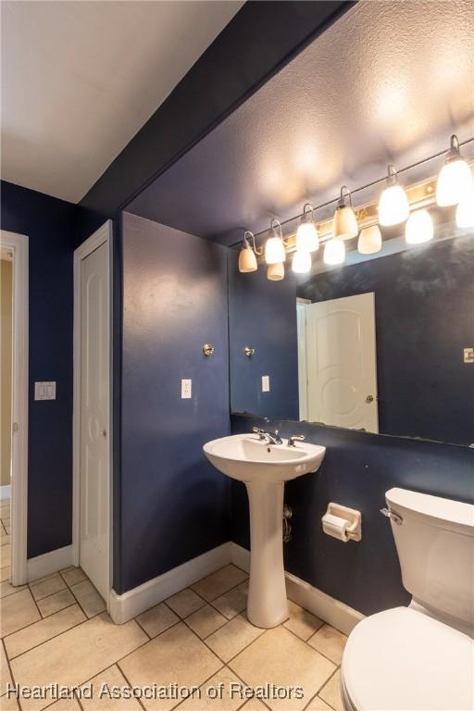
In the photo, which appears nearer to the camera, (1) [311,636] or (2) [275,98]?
(2) [275,98]

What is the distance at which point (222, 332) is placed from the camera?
6.95ft

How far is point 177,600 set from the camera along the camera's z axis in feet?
5.75

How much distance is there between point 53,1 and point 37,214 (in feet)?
4.22

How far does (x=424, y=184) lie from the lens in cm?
137

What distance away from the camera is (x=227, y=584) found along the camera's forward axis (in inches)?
74.2

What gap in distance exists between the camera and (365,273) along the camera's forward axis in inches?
63.9

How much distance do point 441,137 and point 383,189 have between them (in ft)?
0.82

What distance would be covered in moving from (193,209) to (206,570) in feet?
6.94

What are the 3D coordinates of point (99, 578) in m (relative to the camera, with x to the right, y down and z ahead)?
(-0.79, 1.28, 1.82)

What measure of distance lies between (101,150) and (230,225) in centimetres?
75

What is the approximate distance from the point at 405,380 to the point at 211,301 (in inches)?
47.7

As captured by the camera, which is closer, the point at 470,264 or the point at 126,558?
the point at 470,264

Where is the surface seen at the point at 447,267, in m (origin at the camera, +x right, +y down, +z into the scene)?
(0.88, -0.37, 1.33)

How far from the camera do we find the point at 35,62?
118 centimetres

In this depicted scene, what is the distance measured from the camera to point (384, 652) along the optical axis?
0.89 m

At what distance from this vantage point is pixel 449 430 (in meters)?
1.25

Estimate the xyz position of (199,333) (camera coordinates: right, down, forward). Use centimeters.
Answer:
(-23, -14, 198)

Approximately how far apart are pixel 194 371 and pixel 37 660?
149 centimetres

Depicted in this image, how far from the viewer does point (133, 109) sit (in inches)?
54.1

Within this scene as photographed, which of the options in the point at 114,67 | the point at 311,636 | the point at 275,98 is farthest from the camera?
the point at 311,636

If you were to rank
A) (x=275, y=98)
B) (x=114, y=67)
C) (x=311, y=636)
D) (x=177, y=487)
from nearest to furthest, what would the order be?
(x=275, y=98)
(x=114, y=67)
(x=311, y=636)
(x=177, y=487)
